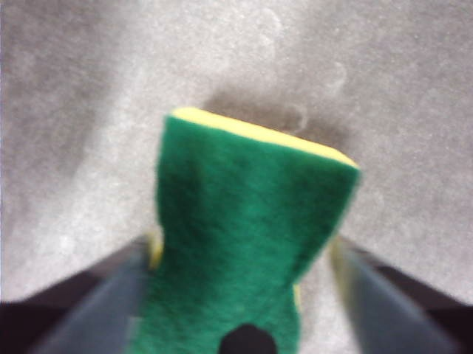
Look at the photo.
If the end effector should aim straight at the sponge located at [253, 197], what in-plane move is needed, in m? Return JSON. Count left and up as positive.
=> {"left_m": -0.004, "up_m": 0.027}
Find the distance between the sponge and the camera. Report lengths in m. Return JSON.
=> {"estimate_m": 0.107}
